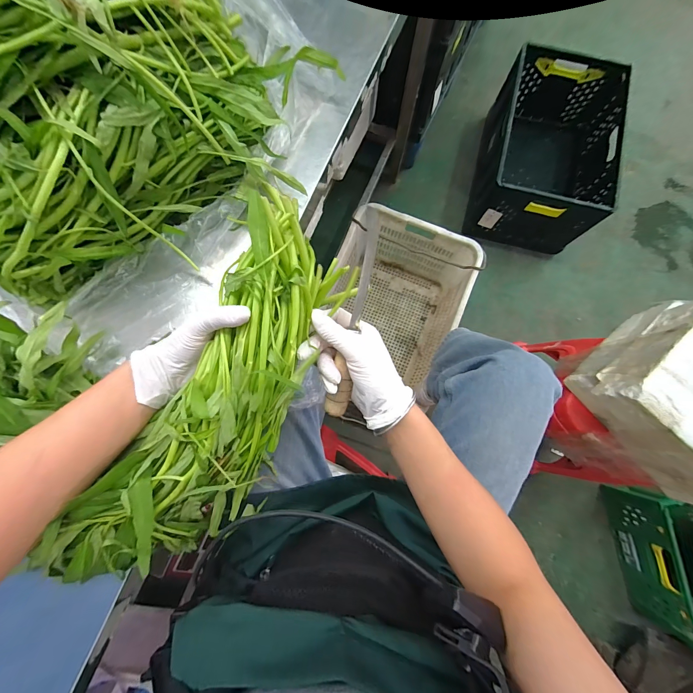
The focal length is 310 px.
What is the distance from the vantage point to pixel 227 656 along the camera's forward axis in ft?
0.709

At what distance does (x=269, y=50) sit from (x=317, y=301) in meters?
0.354

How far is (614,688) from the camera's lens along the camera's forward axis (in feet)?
0.698

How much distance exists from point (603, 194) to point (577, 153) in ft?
1.226

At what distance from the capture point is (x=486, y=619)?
0.251 metres

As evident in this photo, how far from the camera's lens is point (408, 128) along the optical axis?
1.081m

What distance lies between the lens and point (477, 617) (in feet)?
0.798

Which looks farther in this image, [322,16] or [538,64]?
[538,64]

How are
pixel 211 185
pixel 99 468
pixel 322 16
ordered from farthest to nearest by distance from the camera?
pixel 322 16, pixel 211 185, pixel 99 468

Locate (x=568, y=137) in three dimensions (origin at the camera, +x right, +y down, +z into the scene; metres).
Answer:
(1.007, -0.948, 1.390)

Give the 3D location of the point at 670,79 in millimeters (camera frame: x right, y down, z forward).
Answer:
(1508, -1242, 1422)

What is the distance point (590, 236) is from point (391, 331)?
36.15 inches

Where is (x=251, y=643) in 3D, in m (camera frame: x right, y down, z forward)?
(-0.069, 0.215, 0.221)

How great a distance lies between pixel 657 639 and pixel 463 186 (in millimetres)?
1662

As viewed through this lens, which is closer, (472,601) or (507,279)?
(472,601)

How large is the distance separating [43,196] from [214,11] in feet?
0.808

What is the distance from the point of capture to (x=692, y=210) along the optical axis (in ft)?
4.255

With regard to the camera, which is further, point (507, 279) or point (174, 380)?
point (507, 279)

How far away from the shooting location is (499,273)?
48.61 inches

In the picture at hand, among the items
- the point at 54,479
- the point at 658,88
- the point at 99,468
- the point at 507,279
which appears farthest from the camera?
the point at 658,88

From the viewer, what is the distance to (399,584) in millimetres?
326

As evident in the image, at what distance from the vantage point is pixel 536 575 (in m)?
0.275

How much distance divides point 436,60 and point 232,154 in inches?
36.43
